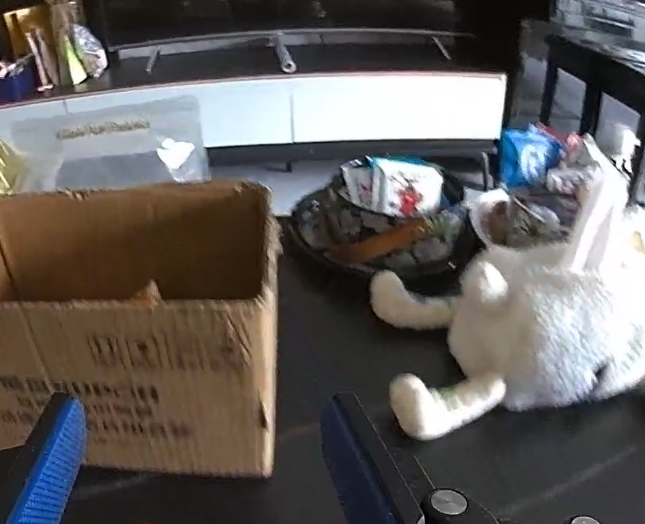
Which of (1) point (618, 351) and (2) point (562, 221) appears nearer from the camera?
(1) point (618, 351)

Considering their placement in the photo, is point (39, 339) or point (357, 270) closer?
point (39, 339)

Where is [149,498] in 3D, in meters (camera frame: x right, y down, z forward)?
(-0.110, 0.161, 0.301)

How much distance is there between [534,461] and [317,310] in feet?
0.79

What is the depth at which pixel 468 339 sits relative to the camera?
0.40 m

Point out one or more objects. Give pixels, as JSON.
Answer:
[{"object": "dark table", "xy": [633, 475]}]

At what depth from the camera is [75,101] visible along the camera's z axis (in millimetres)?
1241

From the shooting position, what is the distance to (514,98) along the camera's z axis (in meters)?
1.44

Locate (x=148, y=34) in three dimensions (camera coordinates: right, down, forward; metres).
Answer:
(-0.529, -0.739, 1.443)

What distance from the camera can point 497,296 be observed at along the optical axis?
0.36m

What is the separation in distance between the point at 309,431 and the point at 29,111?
1305 millimetres

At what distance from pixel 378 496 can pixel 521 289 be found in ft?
1.02

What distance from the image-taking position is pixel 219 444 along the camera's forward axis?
29.4 cm

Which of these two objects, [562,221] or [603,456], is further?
[562,221]

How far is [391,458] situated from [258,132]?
1.37m

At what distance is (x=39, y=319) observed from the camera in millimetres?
231

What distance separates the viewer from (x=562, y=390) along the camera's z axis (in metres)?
0.36

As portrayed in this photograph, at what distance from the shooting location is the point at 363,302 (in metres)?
0.49
